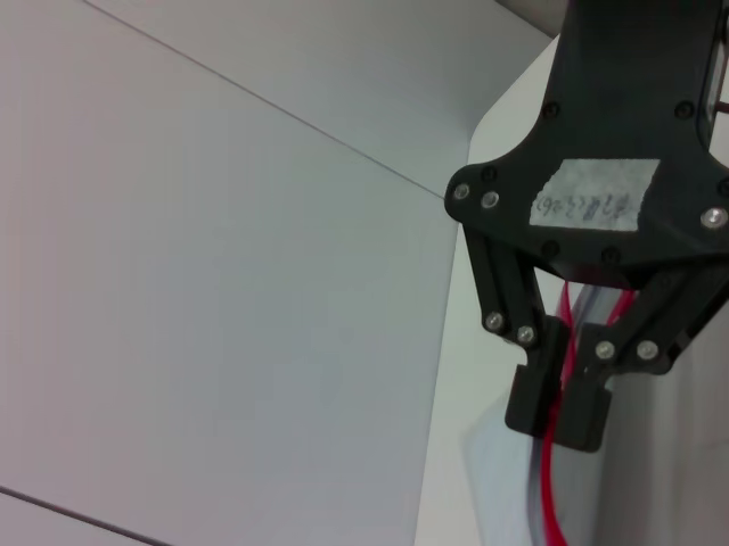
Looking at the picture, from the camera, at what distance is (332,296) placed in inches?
26.87

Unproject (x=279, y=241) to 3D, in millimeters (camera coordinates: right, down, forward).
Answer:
(-76, -34, 683)

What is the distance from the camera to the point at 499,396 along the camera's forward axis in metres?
0.538

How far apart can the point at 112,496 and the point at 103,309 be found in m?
0.151

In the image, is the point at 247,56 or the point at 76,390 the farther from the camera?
the point at 247,56

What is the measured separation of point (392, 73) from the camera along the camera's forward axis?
2.814 feet

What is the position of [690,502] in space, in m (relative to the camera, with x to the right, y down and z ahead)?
(0.155, 0.105, 0.325)

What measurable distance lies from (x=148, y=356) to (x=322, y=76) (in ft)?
1.301

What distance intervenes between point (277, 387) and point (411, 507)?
0.159 meters

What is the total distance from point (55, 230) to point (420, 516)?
15.28 inches

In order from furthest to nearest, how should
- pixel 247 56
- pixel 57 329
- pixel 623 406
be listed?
pixel 247 56
pixel 57 329
pixel 623 406

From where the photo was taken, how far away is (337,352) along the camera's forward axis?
2.153 ft

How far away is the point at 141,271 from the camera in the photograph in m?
0.606

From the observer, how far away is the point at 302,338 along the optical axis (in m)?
0.646

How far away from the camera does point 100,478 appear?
0.518 meters

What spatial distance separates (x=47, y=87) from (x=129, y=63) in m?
0.086

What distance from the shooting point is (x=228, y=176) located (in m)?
0.689

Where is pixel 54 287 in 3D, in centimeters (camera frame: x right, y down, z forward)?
(-24.6, 0.9, 56.8)

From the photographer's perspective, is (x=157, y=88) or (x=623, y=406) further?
(x=157, y=88)

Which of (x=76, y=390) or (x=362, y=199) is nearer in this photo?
(x=76, y=390)

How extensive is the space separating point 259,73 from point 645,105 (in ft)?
2.035

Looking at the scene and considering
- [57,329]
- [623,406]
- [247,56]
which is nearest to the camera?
[623,406]

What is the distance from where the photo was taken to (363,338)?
0.677 meters
